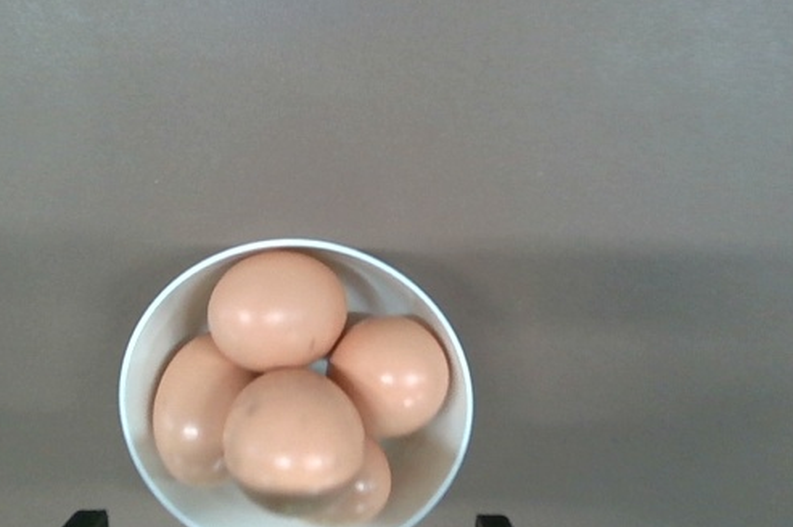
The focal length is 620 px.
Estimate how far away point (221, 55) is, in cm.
22.5
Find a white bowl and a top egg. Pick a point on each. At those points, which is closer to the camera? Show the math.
White bowl: at (425, 460), depth ≈ 22.7 cm
Top egg: at (279, 307), depth ≈ 19.5 cm
Depths: 19.5 < 22.7
Closer to the camera: top egg
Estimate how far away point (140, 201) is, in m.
0.240
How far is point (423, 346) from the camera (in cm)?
20.8
